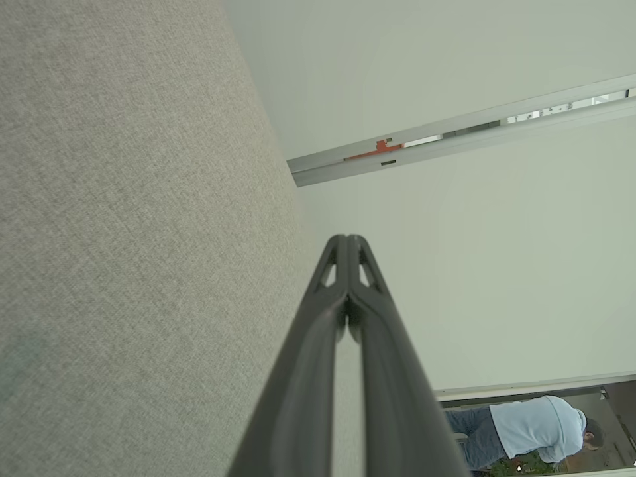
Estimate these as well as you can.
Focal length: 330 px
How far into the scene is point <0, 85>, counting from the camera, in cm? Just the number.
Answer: 13.9
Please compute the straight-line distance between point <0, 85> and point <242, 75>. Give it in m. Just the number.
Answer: 0.260
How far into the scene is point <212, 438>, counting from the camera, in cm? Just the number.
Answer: 22.3
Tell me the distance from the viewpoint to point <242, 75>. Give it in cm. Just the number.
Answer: 36.4
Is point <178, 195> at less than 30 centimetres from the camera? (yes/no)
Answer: Yes.
